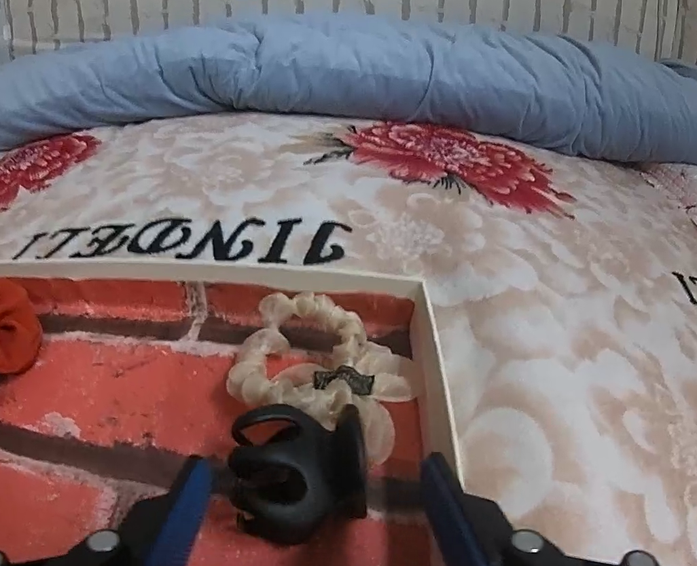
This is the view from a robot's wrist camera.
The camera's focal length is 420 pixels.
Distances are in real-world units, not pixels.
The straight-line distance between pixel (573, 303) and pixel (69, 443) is 30.4cm.
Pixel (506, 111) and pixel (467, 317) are 44.4cm apart.
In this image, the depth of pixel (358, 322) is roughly 19.7cm.
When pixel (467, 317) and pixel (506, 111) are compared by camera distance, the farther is pixel (506, 111).
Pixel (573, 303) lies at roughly 25.5cm from the camera.
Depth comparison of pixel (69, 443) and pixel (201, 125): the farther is pixel (201, 125).
